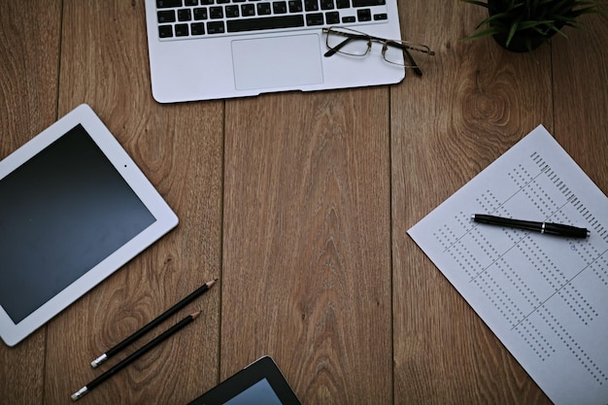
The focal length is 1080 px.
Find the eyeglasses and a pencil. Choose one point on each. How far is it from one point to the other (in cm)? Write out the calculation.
Eyeglasses: pixel (365, 45), depth: about 130.1 cm
Pencil: pixel (134, 355), depth: about 125.0 cm
Difference across the image: about 45.6 cm
Depth difference = 130.1 - 125.0 = 5.1 cm
Straight-line distance = sqrt(difference across the image^2 + depth difference^2) = sqrt(45.6^2 + 5.1^2) = 45.9 cm
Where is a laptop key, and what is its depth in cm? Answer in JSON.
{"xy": [265, 23], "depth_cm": 130.5}
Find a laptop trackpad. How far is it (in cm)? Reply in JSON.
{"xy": [277, 62], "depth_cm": 130.4}
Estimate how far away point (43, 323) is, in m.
1.251
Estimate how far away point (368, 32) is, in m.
1.307
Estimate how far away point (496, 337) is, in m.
1.259
